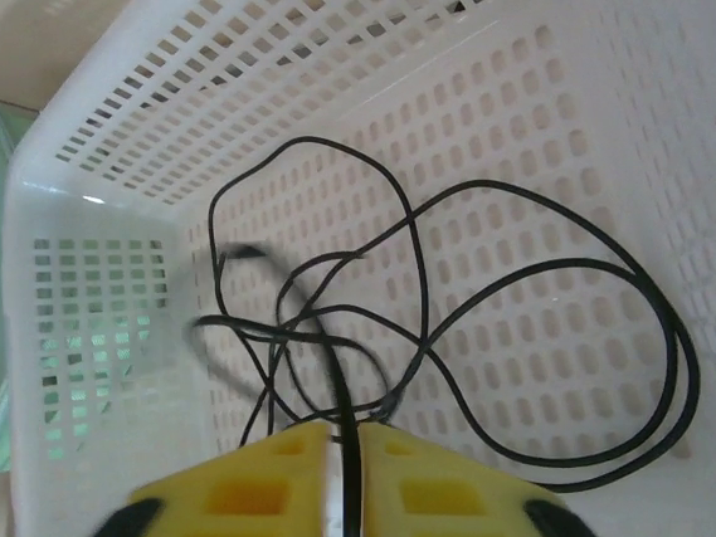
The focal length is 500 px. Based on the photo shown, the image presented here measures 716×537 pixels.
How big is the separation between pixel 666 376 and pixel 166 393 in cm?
27.2

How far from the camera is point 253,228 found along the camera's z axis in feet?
0.974

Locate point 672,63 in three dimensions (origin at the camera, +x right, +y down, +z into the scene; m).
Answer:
(0.069, -0.045, 0.111)

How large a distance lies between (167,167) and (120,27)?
0.102 m

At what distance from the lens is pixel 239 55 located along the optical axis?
0.226 meters

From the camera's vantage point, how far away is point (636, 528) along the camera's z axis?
0.577ft

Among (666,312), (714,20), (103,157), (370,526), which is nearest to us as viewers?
(370,526)

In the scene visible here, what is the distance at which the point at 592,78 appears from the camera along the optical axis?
18.2 cm

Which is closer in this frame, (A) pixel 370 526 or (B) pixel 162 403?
(A) pixel 370 526

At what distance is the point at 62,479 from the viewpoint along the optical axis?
266 mm

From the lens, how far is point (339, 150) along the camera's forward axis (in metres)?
0.258

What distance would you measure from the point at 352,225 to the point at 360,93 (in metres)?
0.066

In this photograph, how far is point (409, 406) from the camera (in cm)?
22.7

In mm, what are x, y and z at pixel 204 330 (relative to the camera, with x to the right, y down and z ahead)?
(-102, 41, 323)

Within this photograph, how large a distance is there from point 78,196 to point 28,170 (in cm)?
3.1

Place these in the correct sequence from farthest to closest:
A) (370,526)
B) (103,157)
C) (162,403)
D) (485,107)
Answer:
(162,403) > (103,157) > (485,107) > (370,526)

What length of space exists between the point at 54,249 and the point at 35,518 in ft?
0.496

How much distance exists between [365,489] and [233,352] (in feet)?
0.821

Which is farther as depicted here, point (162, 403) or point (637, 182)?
point (162, 403)

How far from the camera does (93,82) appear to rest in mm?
231

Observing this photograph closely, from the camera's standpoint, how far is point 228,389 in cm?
30.5

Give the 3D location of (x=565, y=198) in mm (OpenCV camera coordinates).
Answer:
(79, -27, 190)

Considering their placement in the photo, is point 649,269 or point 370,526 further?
point 649,269
